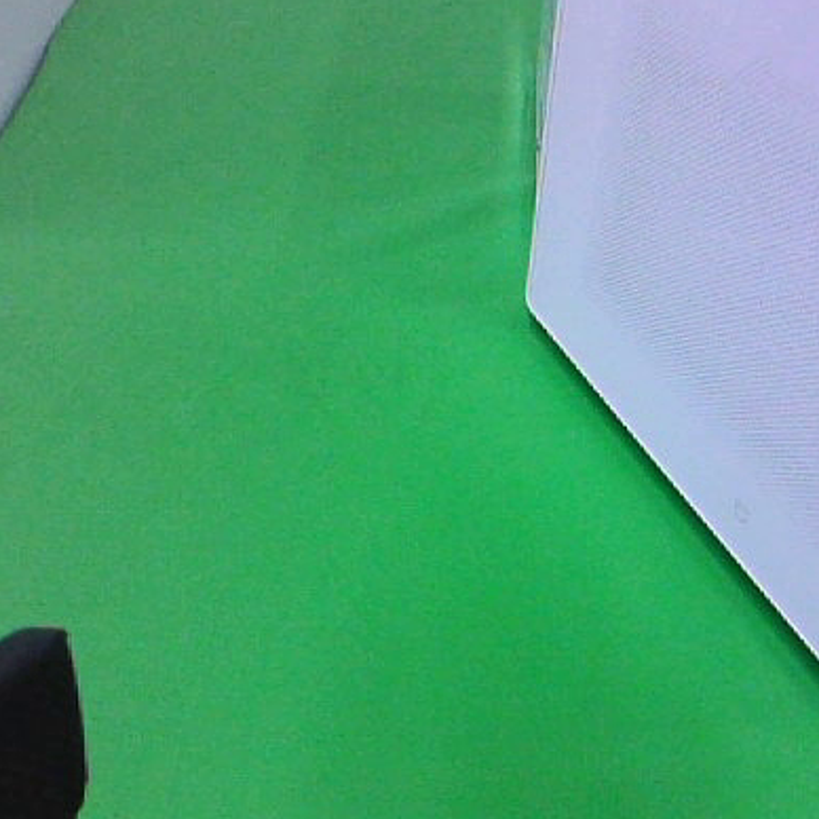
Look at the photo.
If the end effector travels 64 cm straight along where it's pointed, does it stop short of the green cloth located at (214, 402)?
a. No b. Yes
a
left or right of the gripper, the green cloth?
a. left b. right
a
